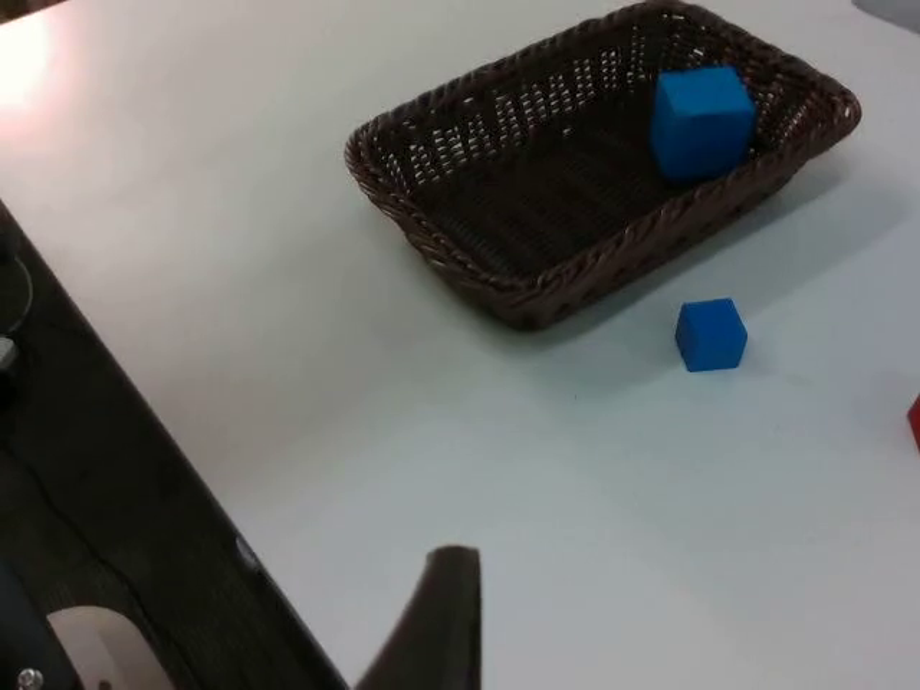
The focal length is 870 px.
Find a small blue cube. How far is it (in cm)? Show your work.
Pixel: (710, 332)
Edge pixels: (676, 339), (746, 331)
Span in the image = sqrt((746 - 676)^2 + (339 - 331)^2) = 70 px
Real span ≈ 4.0 cm
Distance = focal length * real span / span in the image = 870 * 4.0 / 70 = 49.7 cm
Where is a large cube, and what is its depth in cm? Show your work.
Pixel: (702, 121)
Edge pixels: (651, 125), (755, 125)
Span in the image = 755 - 651 = 104 px
Real span ≈ 6.8 cm
Distance = focal length * real span / span in the image = 870 * 6.8 / 104 = 56.9 cm
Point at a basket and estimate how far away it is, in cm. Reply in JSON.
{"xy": [476, 272], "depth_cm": 48.6}
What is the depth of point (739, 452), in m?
0.47
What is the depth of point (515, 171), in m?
0.62
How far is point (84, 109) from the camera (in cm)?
72.0
